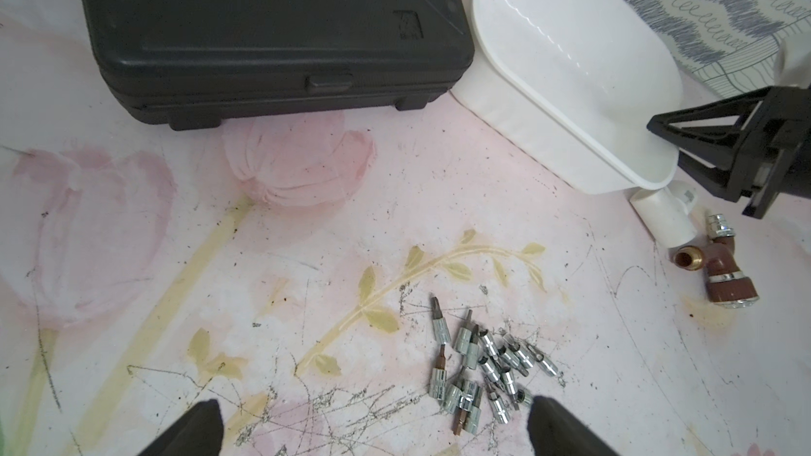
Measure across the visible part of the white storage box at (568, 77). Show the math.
Actual size ≈ 17.2 cm
Endpoints: (517, 146), (626, 3)
Apparent size = √((626 − 517)² + (146 − 3)²) = 180 px
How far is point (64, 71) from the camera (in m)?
0.196
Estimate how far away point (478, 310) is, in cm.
27.7
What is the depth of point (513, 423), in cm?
27.2
